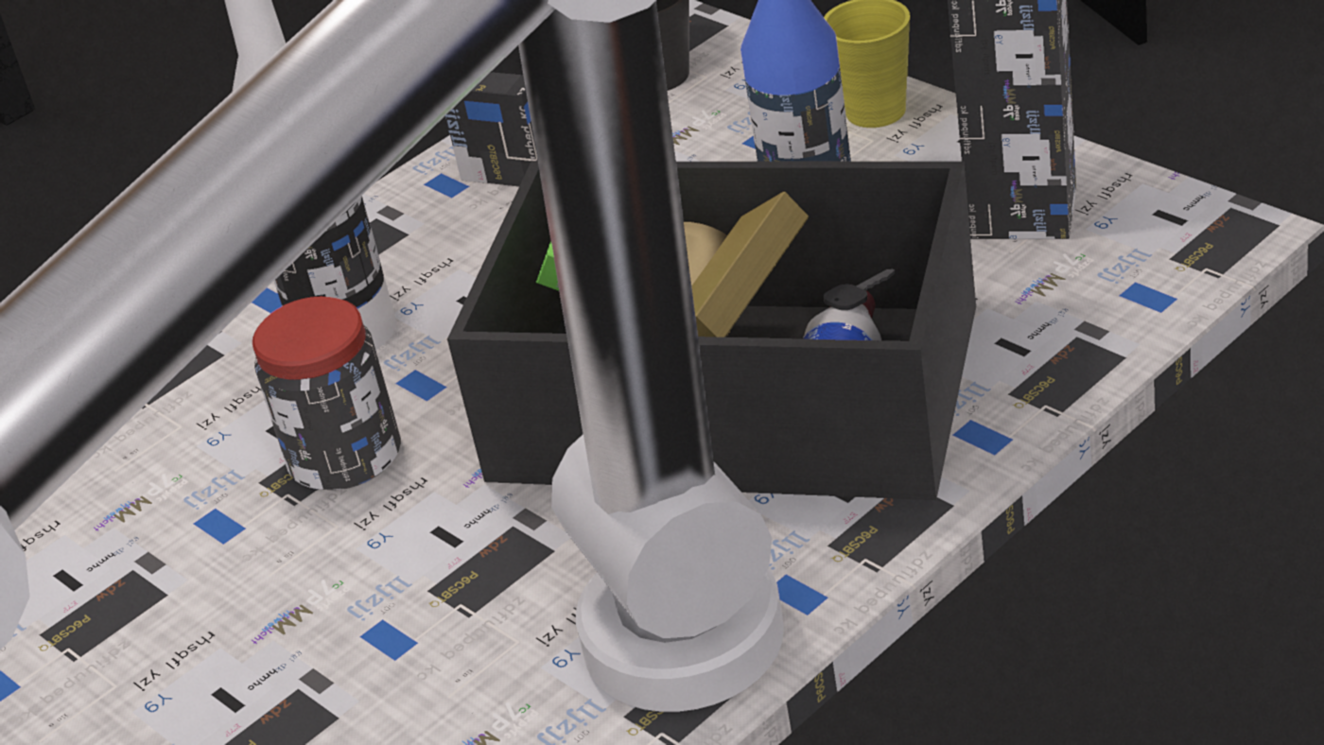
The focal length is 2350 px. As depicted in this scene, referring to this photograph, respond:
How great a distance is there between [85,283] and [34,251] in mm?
2281

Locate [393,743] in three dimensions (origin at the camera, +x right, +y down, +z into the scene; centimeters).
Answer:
(-15.7, 21.7, 137.7)

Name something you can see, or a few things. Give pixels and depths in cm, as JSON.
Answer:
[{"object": "key", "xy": [853, 293], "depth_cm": 155.9}, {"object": "cup", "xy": [872, 60], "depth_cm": 177.0}]

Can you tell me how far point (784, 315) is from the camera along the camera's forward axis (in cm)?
164.1

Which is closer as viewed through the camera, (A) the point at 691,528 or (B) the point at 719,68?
(A) the point at 691,528

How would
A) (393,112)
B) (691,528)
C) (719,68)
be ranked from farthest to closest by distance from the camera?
(719,68)
(691,528)
(393,112)

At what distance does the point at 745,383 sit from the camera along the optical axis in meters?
1.446

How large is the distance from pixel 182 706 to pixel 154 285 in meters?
0.527

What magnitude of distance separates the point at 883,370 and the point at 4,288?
6.412ft

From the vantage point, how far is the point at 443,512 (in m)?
1.534

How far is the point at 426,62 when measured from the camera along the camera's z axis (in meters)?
1.033

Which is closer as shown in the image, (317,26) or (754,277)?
(317,26)

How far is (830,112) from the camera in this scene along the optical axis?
64.99 inches

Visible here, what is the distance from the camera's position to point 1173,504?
243.5 centimetres

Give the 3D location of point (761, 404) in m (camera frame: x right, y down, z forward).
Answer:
(0.062, 0.020, 1.454)

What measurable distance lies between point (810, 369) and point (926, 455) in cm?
9.3

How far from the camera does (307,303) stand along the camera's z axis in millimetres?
1549

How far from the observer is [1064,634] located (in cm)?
231.3
